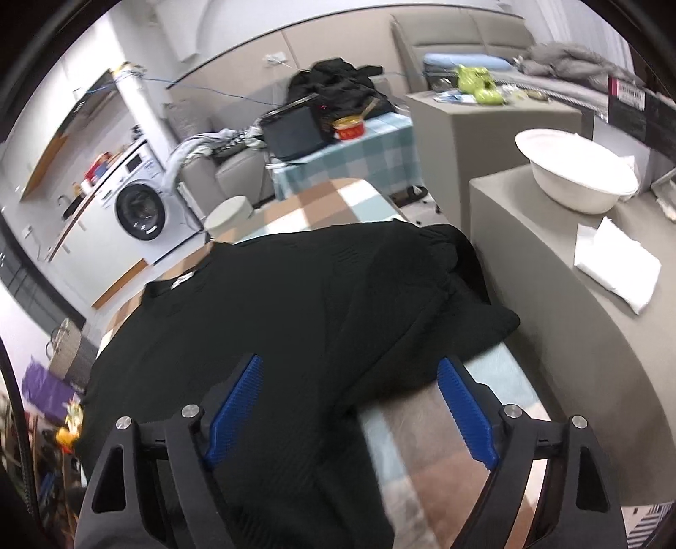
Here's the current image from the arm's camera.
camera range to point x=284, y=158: 0.939 metres
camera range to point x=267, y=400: 0.193 metres
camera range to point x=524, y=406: 0.144 metres
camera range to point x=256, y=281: 0.300 metres
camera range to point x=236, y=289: 0.306 metres
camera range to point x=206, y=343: 0.266 metres
